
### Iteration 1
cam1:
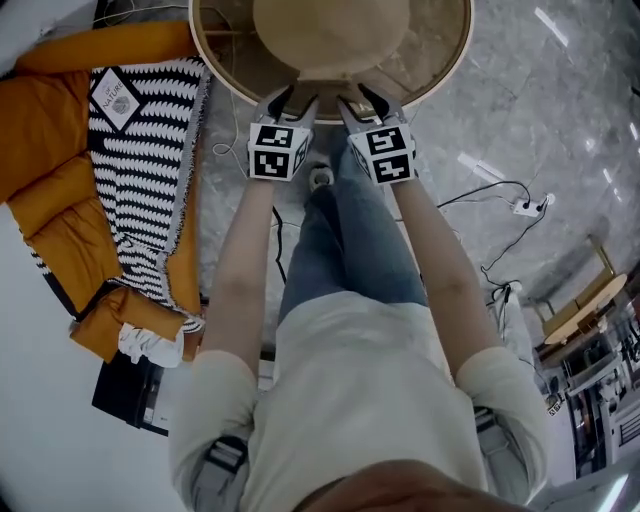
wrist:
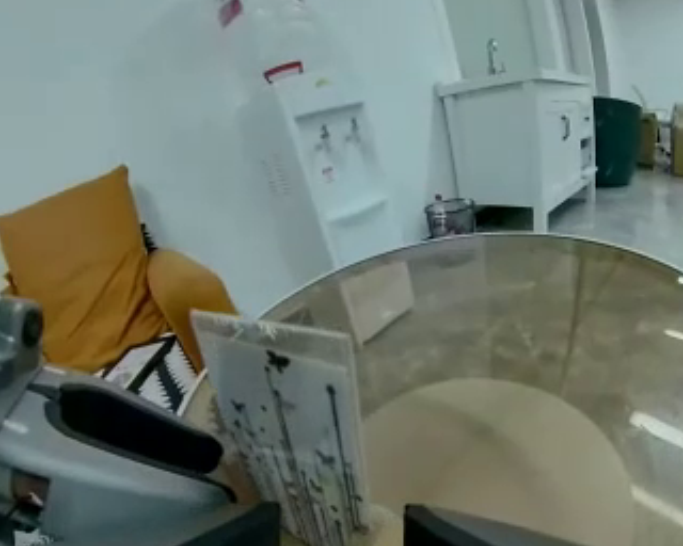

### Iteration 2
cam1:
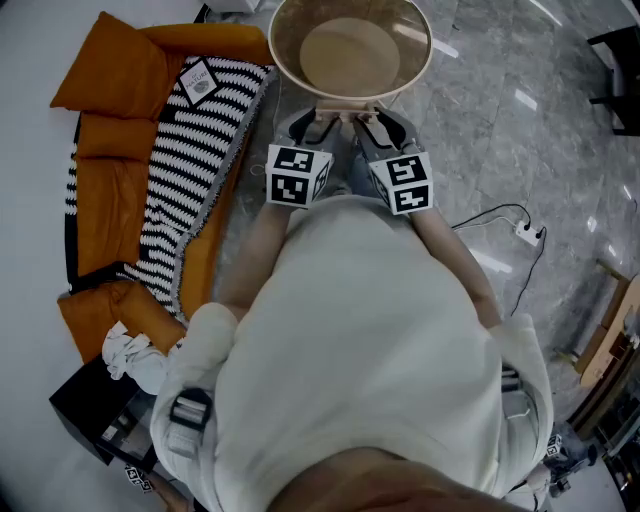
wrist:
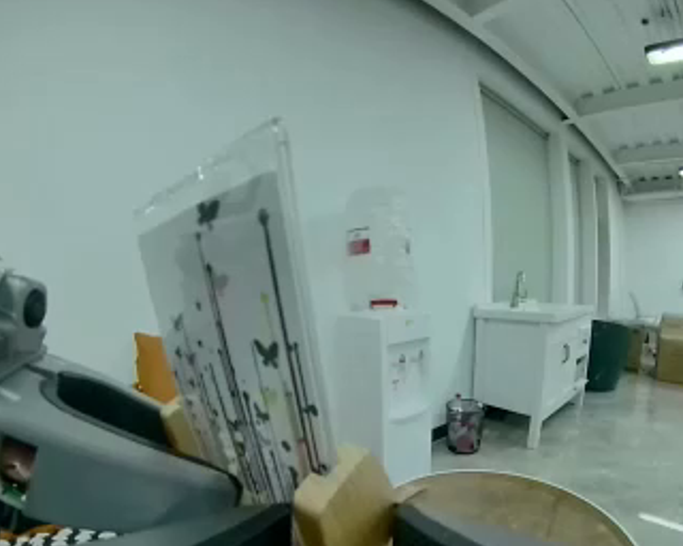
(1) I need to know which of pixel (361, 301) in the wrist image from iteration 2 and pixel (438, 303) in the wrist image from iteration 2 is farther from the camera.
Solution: Pixel (438, 303) in the wrist image from iteration 2.
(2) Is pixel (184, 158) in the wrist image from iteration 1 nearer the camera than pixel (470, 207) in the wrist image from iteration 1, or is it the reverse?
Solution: Pixel (184, 158) in the wrist image from iteration 1.
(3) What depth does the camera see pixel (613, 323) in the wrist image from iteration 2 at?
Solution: 2105 mm.
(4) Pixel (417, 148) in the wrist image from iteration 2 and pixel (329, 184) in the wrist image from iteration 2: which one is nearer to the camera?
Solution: Pixel (329, 184) in the wrist image from iteration 2.
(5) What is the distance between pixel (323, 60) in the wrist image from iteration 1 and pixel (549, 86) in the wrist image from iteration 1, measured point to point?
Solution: 1038 mm.
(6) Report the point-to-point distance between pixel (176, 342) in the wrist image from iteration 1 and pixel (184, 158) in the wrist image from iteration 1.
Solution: 613 mm.
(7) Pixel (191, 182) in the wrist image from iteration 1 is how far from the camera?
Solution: 960 mm.
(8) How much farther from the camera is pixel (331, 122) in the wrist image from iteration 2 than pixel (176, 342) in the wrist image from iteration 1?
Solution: 836 mm.
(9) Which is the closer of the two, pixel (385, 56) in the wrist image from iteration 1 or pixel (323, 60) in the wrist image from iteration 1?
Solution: Pixel (323, 60) in the wrist image from iteration 1.
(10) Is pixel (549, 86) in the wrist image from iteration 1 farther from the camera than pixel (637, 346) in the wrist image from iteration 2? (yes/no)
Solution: No.
